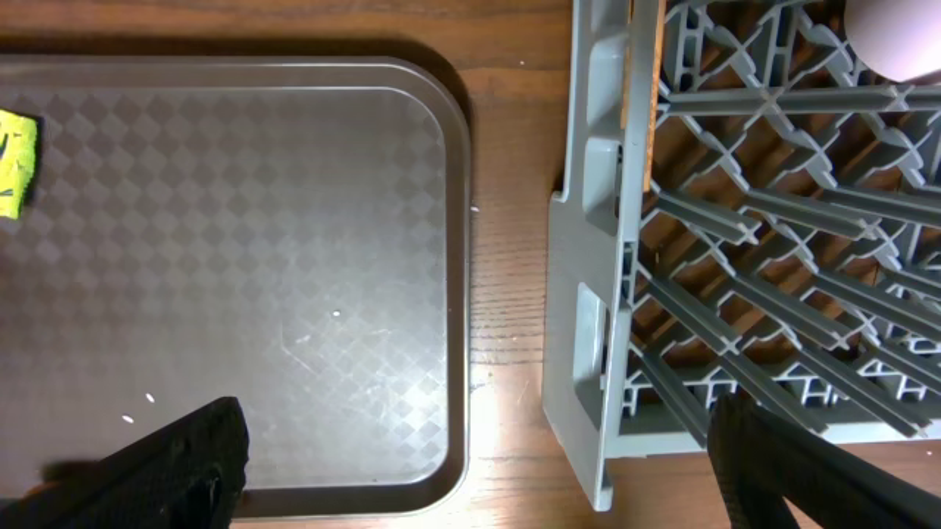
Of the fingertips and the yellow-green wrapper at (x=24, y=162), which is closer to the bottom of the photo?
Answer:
The fingertips.
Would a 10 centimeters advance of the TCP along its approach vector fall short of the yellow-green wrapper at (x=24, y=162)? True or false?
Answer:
True.
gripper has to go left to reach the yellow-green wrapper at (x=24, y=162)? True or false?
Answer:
True.
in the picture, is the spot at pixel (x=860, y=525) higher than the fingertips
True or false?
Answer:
False.
